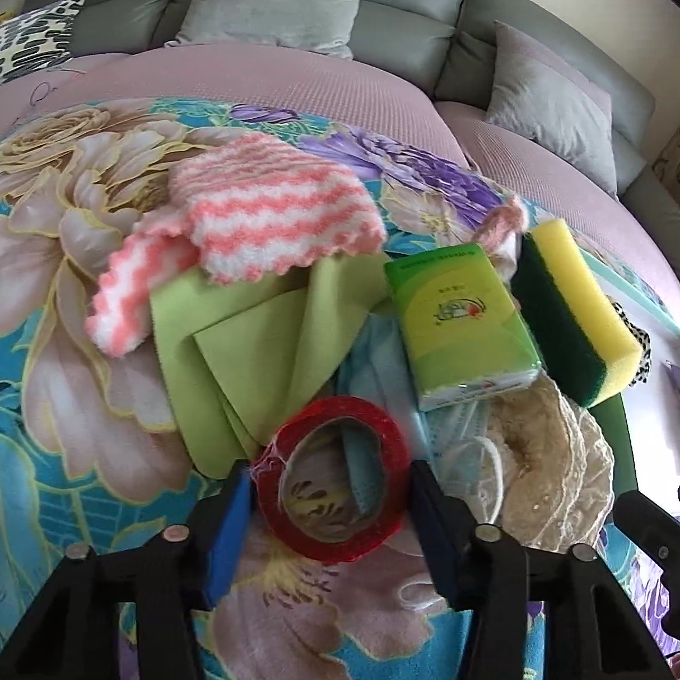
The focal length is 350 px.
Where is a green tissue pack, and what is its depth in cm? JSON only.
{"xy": [470, 347], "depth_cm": 11.2}
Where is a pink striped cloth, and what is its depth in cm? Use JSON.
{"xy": [256, 205], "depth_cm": 12.8}
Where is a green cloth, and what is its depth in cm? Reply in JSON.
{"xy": [246, 355], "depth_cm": 13.2}
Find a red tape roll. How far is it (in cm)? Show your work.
Location: (268, 471)
Edge pixels: (272, 531), (399, 430)
Size in the image = √((399 − 272)² + (531 − 430)²) = 162 px
Real size ≈ 5.5 cm
Depth = focal length × real size / size in the image = 350 × 5.5 / 162 = 11.9 cm
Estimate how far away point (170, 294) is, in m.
0.120
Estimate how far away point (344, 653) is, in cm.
9.8
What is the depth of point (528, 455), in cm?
12.2
